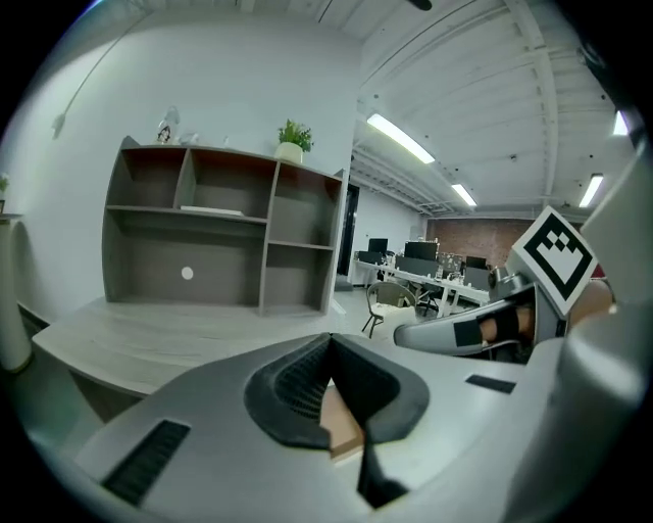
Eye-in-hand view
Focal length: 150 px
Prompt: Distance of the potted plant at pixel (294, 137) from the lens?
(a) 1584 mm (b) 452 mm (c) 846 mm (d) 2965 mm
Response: b

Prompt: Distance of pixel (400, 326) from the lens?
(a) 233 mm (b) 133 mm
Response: b

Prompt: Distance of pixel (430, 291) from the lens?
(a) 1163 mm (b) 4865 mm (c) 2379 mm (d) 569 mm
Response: c

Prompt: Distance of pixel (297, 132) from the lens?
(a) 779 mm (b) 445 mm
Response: b

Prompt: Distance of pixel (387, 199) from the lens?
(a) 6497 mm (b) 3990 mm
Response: b

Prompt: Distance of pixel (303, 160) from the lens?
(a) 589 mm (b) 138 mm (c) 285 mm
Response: a

